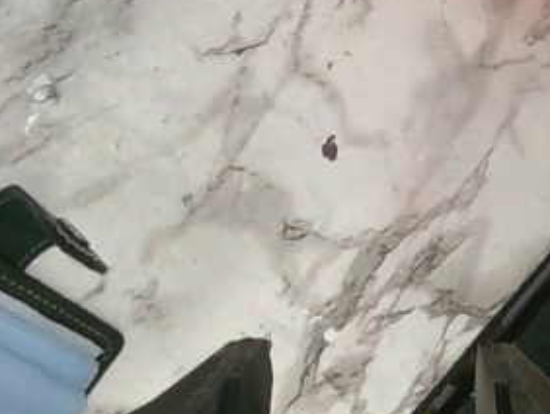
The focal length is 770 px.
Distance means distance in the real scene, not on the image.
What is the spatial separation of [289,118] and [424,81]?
68 millimetres

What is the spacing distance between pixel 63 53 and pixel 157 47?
2.8cm

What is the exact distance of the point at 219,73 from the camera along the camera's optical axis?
25.5 cm

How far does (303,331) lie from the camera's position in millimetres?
300

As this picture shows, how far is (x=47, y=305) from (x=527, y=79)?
236mm

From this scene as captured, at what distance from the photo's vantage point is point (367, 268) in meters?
0.32

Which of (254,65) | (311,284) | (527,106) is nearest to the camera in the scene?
(254,65)

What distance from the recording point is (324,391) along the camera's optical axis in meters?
0.32

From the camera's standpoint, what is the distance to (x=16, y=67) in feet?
0.72

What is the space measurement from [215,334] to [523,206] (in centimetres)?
17.9

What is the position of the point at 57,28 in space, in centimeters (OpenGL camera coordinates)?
(-5.8, 4.8, -22.3)

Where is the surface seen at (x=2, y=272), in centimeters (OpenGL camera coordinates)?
(-7.3, -1.8, -22.1)

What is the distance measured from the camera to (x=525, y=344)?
0.40m

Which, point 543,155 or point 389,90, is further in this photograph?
point 543,155

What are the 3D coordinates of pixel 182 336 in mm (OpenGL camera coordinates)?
(-31, -45, -268)

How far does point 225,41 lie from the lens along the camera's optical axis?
0.833 feet

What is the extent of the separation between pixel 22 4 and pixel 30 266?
0.233ft

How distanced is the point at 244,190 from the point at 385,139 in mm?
67

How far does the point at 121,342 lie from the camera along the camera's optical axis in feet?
0.82

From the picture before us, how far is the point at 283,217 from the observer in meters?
0.28

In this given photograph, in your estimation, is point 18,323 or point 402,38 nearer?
point 18,323

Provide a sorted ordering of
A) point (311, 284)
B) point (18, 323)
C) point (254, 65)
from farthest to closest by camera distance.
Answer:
point (311, 284) > point (254, 65) > point (18, 323)
